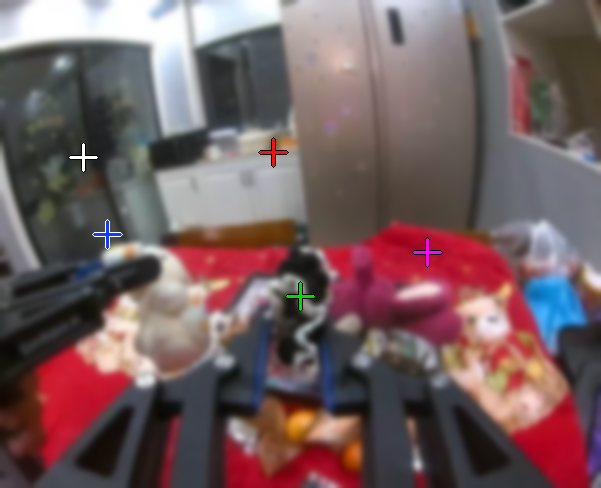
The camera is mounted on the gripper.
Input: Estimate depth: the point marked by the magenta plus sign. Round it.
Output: Approximately 50cm.
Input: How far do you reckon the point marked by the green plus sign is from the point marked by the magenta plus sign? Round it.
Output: Approximately 48cm.
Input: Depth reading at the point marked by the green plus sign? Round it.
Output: Approximately 10cm.
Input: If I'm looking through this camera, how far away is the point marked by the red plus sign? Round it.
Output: Approximately 176cm.
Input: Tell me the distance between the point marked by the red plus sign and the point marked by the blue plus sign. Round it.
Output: Approximately 145cm.
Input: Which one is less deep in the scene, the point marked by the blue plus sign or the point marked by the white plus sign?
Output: The point marked by the white plus sign.
